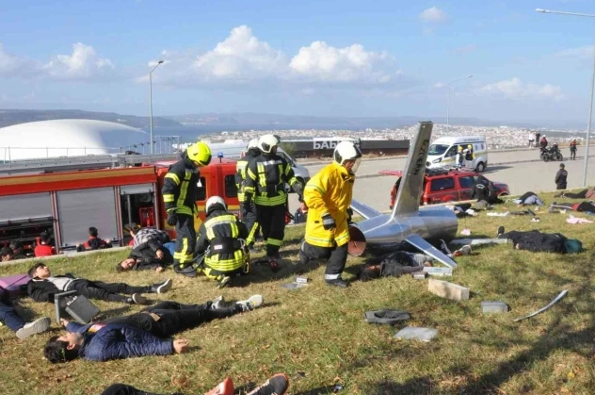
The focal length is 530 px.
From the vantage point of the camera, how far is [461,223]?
36.6 feet

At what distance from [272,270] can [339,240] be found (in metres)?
1.51

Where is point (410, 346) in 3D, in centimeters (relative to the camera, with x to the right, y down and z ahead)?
(104, 136, 479)

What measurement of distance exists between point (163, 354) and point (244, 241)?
248 cm

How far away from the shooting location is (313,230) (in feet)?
21.8

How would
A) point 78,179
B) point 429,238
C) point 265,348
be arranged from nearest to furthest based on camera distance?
point 265,348 → point 429,238 → point 78,179

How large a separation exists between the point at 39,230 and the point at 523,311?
10336 millimetres

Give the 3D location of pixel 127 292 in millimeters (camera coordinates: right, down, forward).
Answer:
(-2165, 1212, 6762)

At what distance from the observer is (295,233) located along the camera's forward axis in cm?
1024

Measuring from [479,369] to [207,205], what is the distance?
4.31 metres

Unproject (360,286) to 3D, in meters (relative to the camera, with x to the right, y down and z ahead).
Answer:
(0.79, 1.12, 6.65)

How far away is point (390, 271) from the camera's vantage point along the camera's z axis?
22.9 ft

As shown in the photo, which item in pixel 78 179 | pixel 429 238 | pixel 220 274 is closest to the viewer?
pixel 220 274

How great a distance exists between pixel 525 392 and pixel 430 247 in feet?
12.1

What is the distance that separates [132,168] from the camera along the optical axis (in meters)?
12.8

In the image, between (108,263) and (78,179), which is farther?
(78,179)

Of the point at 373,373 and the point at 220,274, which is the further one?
the point at 220,274

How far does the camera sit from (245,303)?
238 inches

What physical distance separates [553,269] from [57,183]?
404 inches

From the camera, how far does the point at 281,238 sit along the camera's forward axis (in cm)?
820

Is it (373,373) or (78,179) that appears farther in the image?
(78,179)

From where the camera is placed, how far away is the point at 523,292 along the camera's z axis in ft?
20.2

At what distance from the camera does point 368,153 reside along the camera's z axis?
1773 inches
